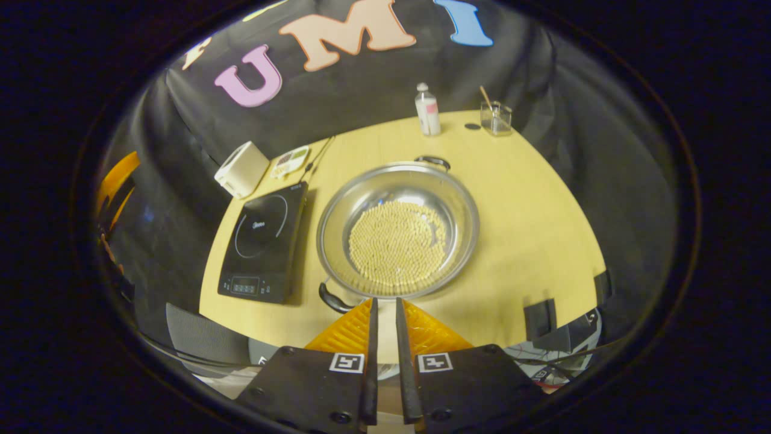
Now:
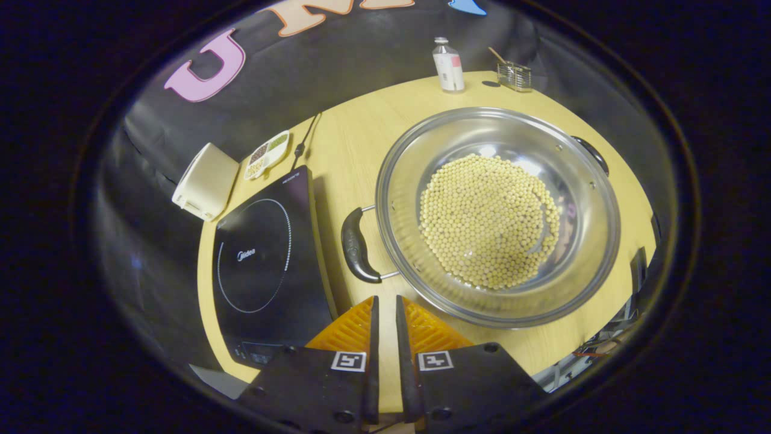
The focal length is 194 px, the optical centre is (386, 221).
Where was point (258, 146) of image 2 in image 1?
[285, 152]
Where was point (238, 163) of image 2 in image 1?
[269, 161]
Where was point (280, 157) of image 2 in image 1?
[297, 167]
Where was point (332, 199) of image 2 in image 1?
[316, 207]
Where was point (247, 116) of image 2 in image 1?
[281, 129]
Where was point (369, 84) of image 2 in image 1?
[374, 118]
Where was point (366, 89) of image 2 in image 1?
[371, 122]
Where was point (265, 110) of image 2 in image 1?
[294, 128]
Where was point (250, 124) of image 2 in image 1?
[282, 135]
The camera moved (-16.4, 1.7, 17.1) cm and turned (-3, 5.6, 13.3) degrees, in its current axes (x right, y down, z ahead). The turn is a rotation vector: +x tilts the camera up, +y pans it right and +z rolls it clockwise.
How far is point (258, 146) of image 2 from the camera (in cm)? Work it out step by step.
Same point in image 1: (285, 152)
Lens distortion: too large to triangulate
Depth ~ 51.5 cm
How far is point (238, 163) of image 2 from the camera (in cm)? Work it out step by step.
Same point in image 1: (269, 161)
Lens distortion: too large to triangulate
Depth ~ 52.8 cm
